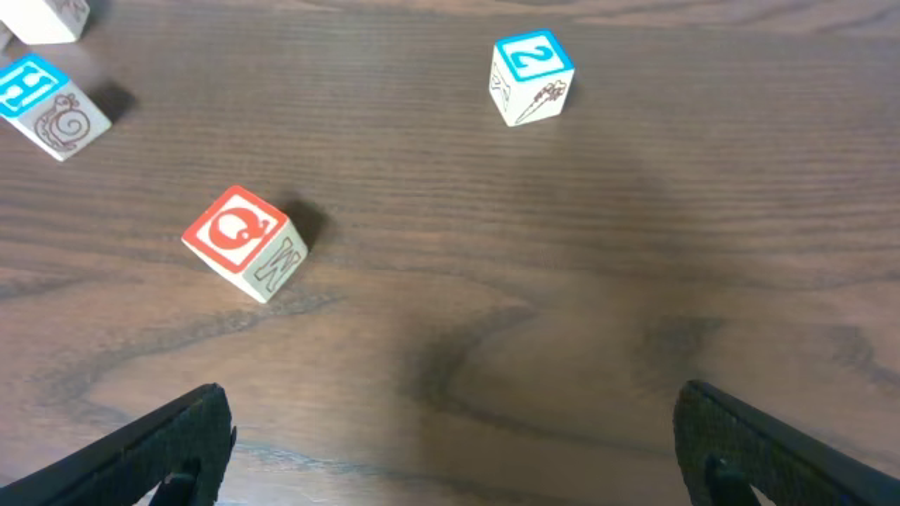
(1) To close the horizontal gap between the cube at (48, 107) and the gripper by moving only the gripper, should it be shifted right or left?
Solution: left
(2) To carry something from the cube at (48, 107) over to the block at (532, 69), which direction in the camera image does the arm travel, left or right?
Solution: right
